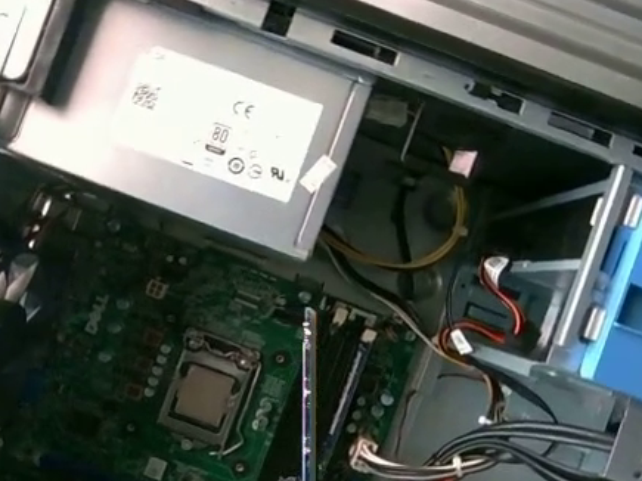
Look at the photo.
pixel <214, 276> camera depth (inches) = 14.7
sensor-to-processor socket at <202, 394> distance (inches) = 14.3
pixel <127, 45> vs pixel <151, 415> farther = pixel <151, 415>
